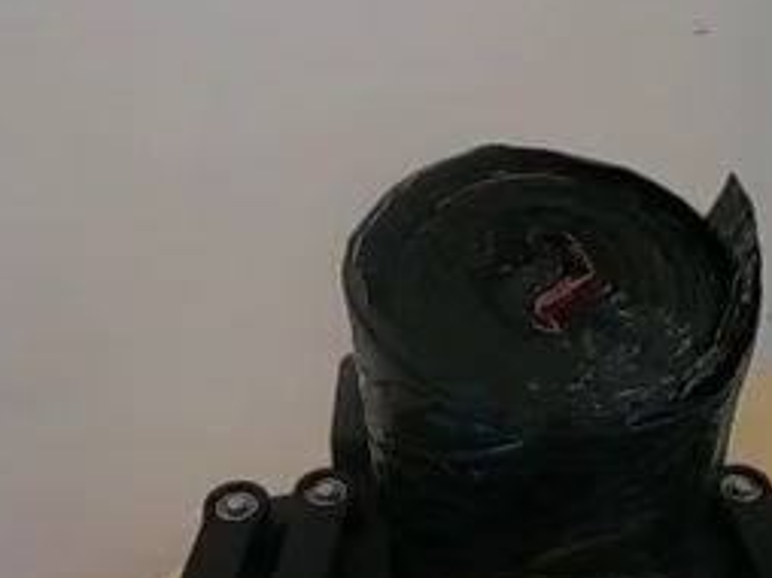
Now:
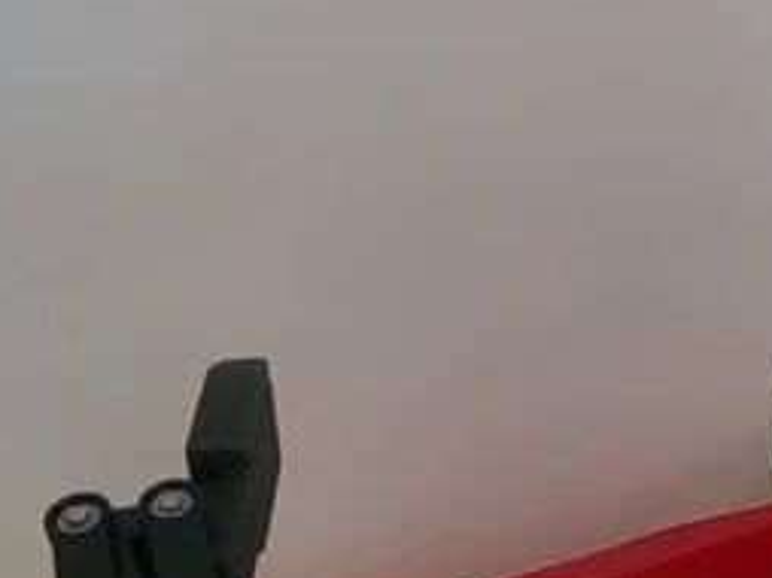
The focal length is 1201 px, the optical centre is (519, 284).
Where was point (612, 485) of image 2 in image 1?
out of view
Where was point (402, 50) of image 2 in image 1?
out of view
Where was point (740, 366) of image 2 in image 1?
[39, 540]
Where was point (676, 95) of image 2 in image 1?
out of view
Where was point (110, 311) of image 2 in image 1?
out of view
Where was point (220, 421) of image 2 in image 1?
on the gripper
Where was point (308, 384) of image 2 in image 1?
out of view
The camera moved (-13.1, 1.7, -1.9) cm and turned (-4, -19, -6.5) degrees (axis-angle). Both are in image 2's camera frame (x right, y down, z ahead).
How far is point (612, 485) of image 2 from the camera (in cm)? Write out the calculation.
Match in image 1: out of view, so can't triangulate
Estimated depth ≈ 53.2 cm
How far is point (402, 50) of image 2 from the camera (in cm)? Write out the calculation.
Match in image 1: out of view, so can't triangulate
Estimated depth ≈ 40.0 cm
